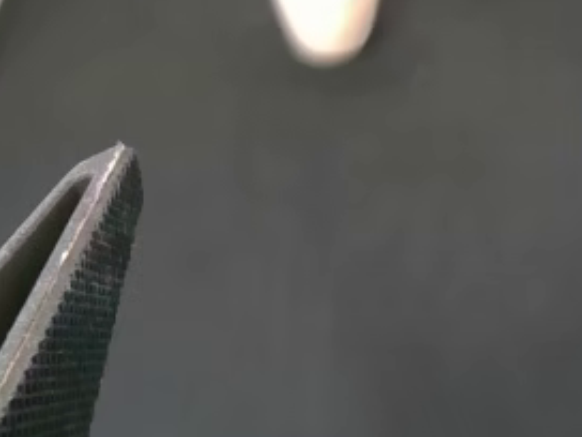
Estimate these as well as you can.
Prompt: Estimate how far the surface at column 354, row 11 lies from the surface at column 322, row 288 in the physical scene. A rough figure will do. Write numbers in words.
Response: One hundred seventy-seven millimetres.

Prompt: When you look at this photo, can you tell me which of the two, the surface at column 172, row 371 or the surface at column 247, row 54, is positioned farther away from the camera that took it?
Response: The surface at column 247, row 54.

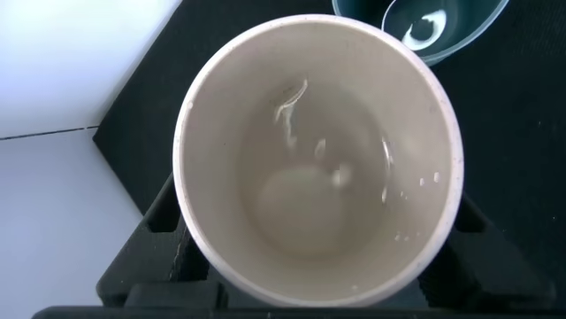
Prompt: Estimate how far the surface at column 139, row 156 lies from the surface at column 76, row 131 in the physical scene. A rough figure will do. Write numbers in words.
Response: One hundred fourteen millimetres.

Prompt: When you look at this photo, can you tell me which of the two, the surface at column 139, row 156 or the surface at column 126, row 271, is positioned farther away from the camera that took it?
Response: The surface at column 139, row 156.

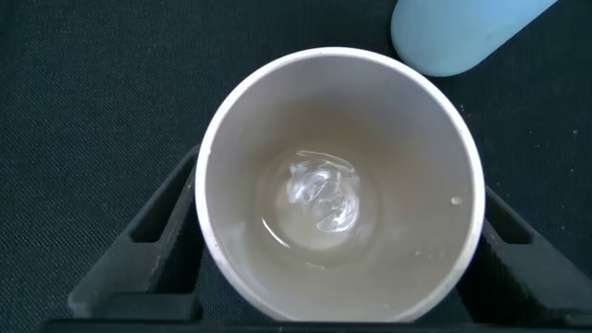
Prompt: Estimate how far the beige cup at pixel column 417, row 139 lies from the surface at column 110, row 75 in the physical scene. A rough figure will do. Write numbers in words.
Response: One hundred ninety-one millimetres.

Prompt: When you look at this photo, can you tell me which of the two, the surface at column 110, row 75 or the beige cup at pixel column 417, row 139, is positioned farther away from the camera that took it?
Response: The surface at column 110, row 75.

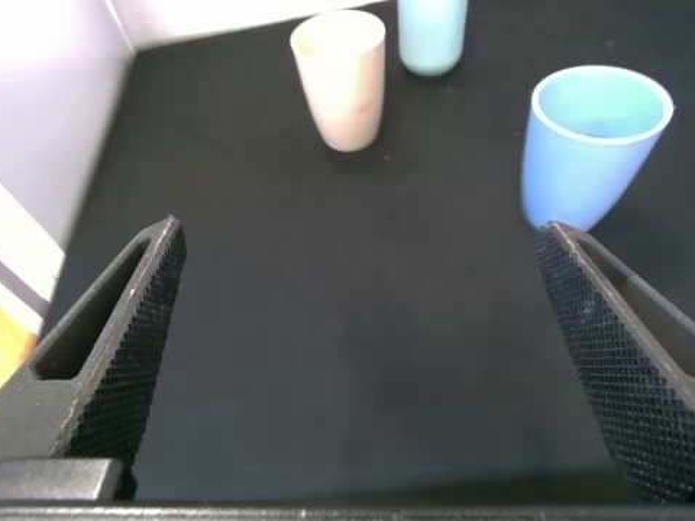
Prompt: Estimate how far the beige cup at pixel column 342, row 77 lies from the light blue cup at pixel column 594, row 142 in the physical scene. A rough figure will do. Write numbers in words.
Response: One hundred ninety-eight millimetres.

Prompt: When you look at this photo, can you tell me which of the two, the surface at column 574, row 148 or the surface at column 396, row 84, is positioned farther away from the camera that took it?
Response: The surface at column 396, row 84.

